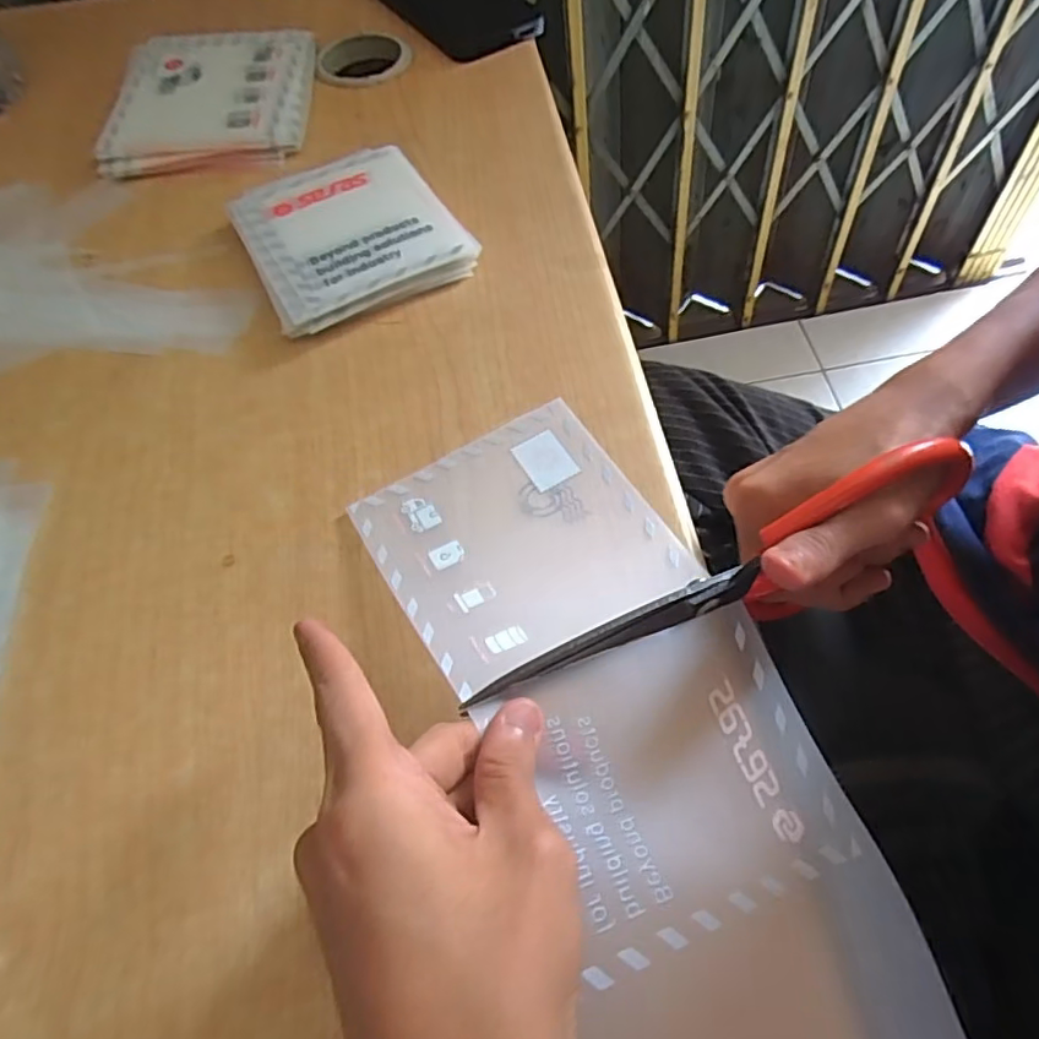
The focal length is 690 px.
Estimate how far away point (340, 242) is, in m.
0.369
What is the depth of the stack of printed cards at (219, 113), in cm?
44.3
